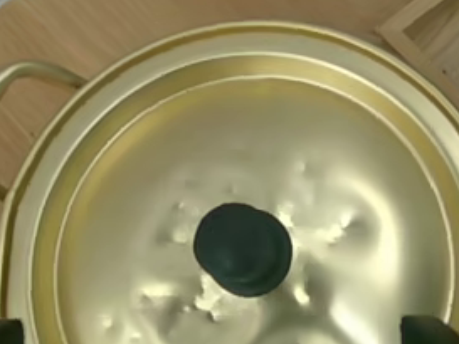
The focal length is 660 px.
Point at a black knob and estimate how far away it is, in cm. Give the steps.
Location: (242, 245)
Edge pixels: (208, 212), (279, 282)
Span in the image = sqrt((279 - 208)^2 + (282 - 212)^2) = 100 px
True span: about 3.1 cm
Distance = focal length * true span / span in the image = 660 * 3.1 / 100 = 20.5 cm
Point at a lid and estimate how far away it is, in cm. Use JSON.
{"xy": [234, 212], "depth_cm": 18.9}
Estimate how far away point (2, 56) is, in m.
0.326
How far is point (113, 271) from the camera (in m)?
0.218
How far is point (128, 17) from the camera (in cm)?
32.5
